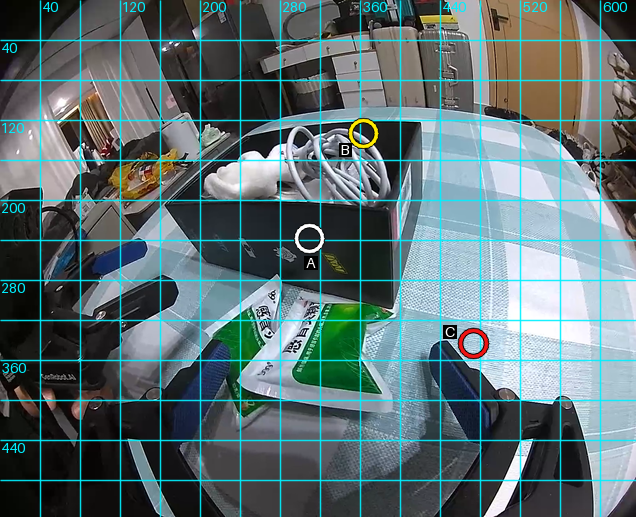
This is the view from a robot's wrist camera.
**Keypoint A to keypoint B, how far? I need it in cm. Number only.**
11.4

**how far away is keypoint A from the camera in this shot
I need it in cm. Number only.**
12.2

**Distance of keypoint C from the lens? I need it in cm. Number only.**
11.9

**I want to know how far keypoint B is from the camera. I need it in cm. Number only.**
17.1

